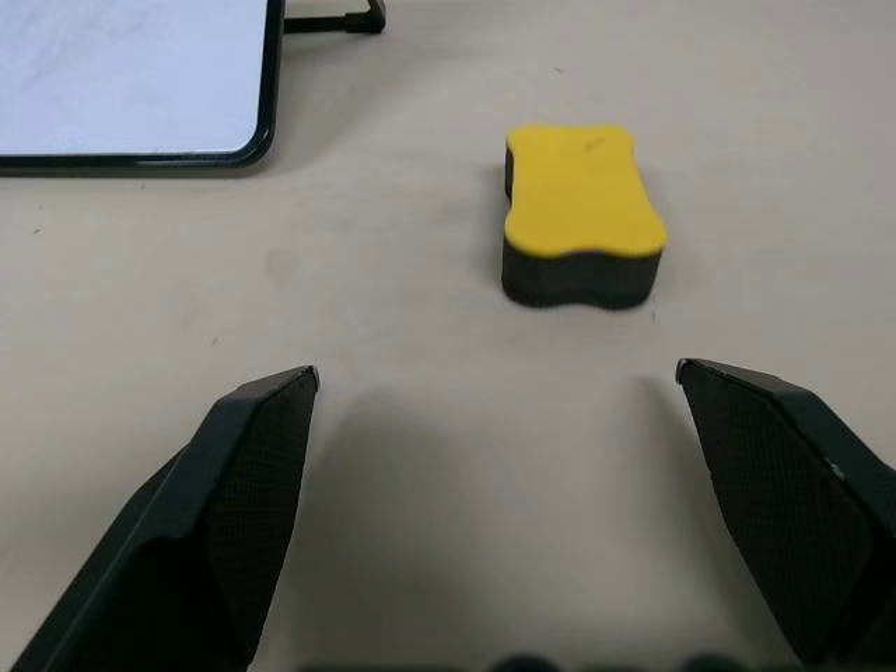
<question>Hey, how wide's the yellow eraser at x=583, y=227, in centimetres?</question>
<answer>Around 3 centimetres</answer>
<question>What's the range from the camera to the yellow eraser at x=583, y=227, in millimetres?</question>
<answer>Around 121 millimetres</answer>
